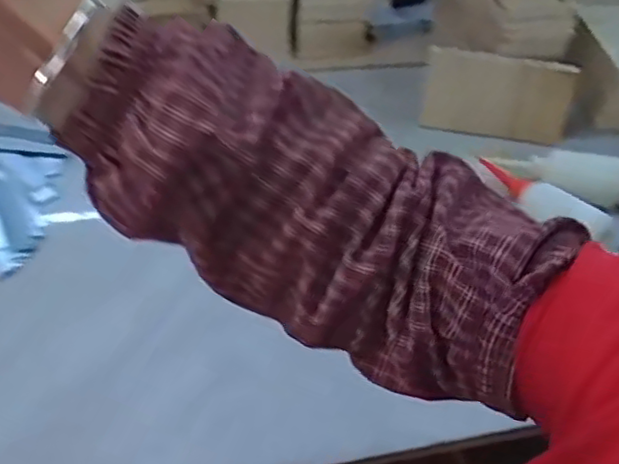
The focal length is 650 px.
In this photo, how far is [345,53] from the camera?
1.007 metres

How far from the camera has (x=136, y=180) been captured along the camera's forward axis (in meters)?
0.270

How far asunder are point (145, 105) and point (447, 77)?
2.241 ft

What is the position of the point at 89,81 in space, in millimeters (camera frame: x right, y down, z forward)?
(-84, -58, 253)

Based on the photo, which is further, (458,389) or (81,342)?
(81,342)

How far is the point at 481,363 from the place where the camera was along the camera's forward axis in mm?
275

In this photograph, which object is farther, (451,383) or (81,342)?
(81,342)

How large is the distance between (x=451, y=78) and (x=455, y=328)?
66.2 cm

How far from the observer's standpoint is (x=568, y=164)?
801 millimetres

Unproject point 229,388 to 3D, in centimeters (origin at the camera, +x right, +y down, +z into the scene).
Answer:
(-7.6, 14.9, 62.0)

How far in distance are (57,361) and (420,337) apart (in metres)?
0.422

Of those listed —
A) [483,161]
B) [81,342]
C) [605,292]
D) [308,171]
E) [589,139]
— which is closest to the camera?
[605,292]

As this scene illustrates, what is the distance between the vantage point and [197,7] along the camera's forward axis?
3.017 feet

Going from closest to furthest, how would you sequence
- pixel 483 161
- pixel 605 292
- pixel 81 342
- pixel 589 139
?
pixel 605 292 < pixel 81 342 < pixel 483 161 < pixel 589 139

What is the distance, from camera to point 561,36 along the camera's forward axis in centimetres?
85.3

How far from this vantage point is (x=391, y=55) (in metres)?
0.985

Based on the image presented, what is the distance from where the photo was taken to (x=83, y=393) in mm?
599

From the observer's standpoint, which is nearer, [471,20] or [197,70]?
[197,70]

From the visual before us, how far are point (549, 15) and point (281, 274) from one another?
69.3 cm

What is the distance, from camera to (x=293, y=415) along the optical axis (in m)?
0.628

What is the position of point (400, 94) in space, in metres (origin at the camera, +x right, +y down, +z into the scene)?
(0.146, -0.221, 1.036)

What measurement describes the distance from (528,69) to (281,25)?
34.9cm

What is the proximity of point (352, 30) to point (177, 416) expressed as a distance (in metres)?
0.645
